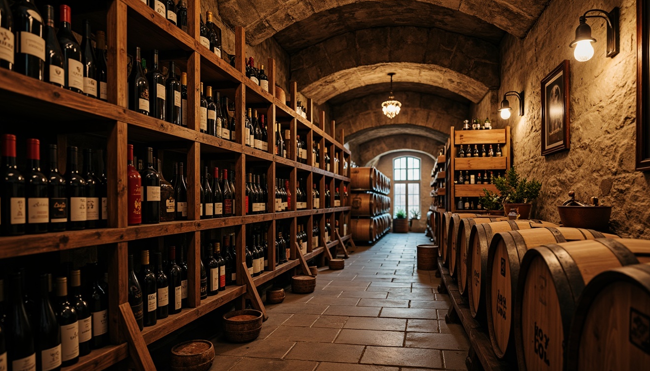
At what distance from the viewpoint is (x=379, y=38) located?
23.7ft

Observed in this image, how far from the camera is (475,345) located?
2.03 m

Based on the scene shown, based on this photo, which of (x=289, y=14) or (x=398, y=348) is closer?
(x=398, y=348)

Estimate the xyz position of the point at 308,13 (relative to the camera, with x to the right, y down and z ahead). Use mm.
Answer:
(-229, -2348, 5422)

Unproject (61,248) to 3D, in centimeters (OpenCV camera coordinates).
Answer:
(-107, 26, 161)

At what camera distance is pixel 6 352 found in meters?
1.46

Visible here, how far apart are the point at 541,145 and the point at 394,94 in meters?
6.06

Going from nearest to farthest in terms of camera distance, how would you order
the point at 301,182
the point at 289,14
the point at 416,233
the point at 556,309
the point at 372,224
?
the point at 556,309 < the point at 289,14 < the point at 301,182 < the point at 372,224 < the point at 416,233

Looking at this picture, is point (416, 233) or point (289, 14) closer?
point (289, 14)

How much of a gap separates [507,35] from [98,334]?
6.76 meters

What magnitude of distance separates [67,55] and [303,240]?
13.4ft

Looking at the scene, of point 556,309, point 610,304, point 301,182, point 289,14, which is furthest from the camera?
point 301,182

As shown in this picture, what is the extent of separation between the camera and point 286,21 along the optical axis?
212 inches

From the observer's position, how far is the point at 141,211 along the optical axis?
7.50 feet

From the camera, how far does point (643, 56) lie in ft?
8.07

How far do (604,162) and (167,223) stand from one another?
3.14 m

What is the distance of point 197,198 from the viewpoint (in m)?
2.67

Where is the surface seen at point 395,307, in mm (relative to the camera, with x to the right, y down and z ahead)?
(655, 1132, 3696)

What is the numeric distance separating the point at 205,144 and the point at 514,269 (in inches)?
82.2

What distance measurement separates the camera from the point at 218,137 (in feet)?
9.59

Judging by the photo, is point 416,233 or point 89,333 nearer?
point 89,333

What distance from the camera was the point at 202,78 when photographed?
325 centimetres

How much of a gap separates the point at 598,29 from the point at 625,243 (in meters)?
2.65
